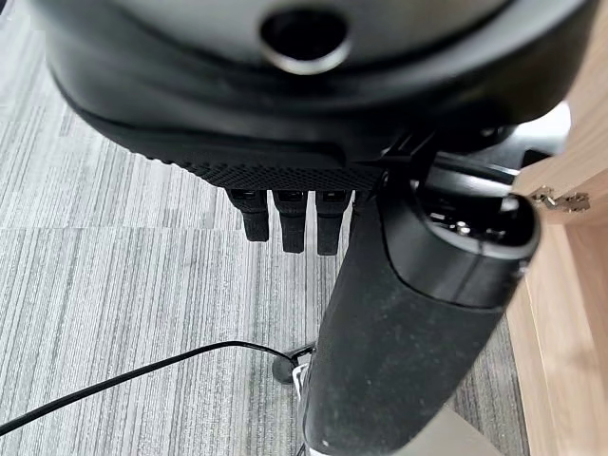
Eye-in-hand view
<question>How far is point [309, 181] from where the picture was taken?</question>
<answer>Roughly 0.08 meters.</answer>
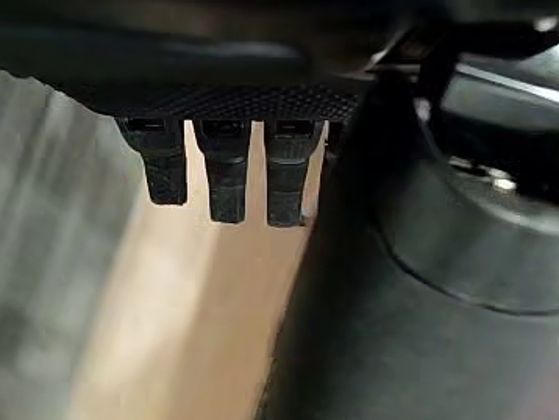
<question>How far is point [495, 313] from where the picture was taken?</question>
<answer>Roughly 0.06 meters.</answer>
